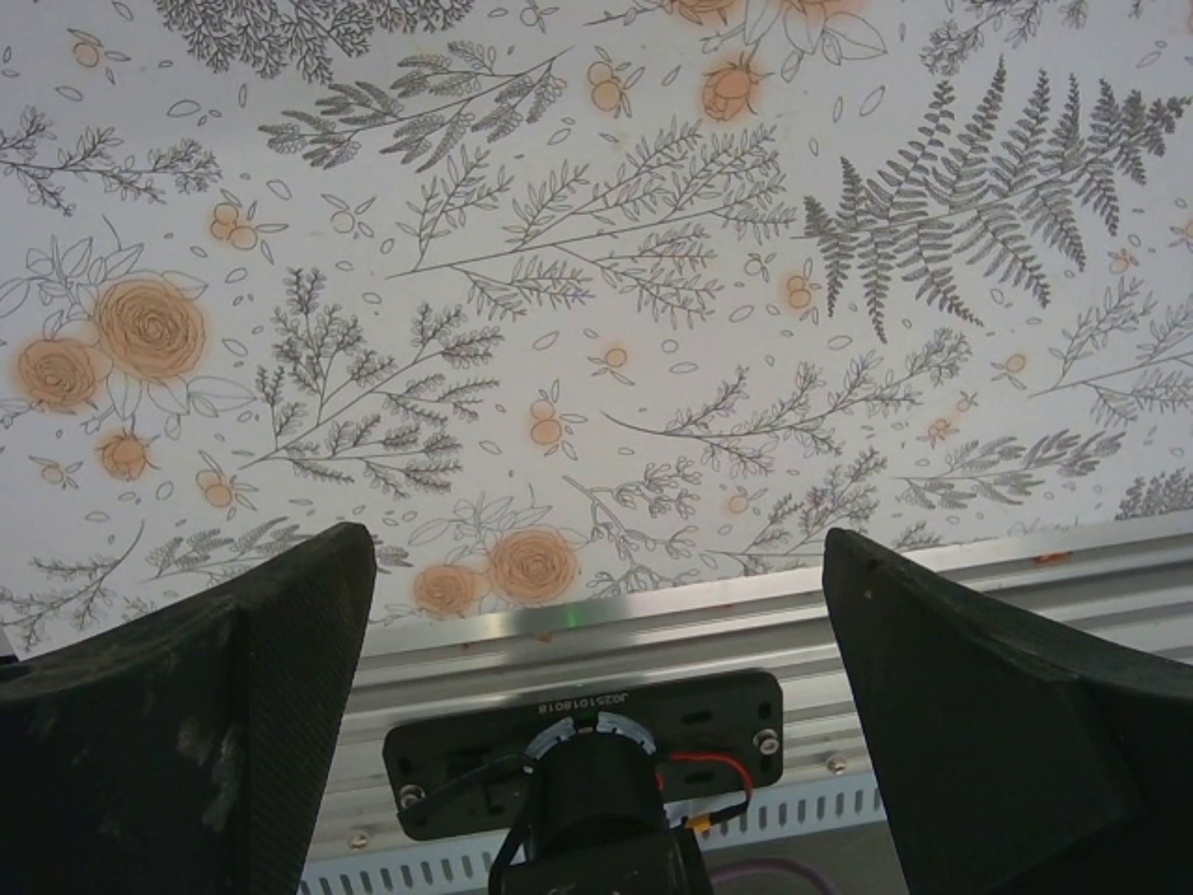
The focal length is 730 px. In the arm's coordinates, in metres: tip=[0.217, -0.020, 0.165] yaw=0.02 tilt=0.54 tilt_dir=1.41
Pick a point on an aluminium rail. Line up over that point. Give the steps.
Aluminium rail: at (746, 625)
Spot straight below the gripper: (557, 364)
Offset right in the picture ~ 0.089 m
Offset up in the picture ~ -0.135 m
Picture right, in the arm's axes = (cos(yaw), sin(yaw)) = (cos(0.02), sin(0.02)) = (1.000, 0.020)
Picture up, in the arm's axes = (-sin(yaw), cos(yaw)) = (-0.020, 1.000)
Move = offset right * picture right + offset up * picture up = 0.089 * (1.000, 0.020) + (-0.135) * (-0.020, 1.000) = (0.092, -0.133) m
Goal = tip + move = (0.217, -0.020) + (0.092, -0.133) = (0.309, -0.153) m
Distance to move = sqrt(0.092**2 + (-0.133)**2) = 0.162 m
Lined up to begin with (within 0.02 m)? 0.162 >= 0.02, so no
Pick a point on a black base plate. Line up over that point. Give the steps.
Black base plate: at (485, 744)
Spot straight below the gripper: (557, 364)
Offset right in the picture ~ -0.041 m
Offset up in the picture ~ -0.189 m
Picture right, in the arm's axes = (cos(yaw), sin(yaw)) = (cos(0.02), sin(0.02)) = (1.000, 0.020)
Picture up, in the arm's axes = (-sin(yaw), cos(yaw)) = (-0.020, 1.000)
Move = offset right * picture right + offset up * picture up = -0.041 * (1.000, 0.020) + (-0.189) * (-0.020, 1.000) = (-0.037, -0.190) m
Goal = tip + move = (0.217, -0.020) + (-0.037, -0.190) = (0.180, -0.210) m
Distance to move = sqrt((-0.037)**2 + (-0.190)**2) = 0.194 m
Lined up to begin with (within 0.02 m)? 0.194 >= 0.02, so no
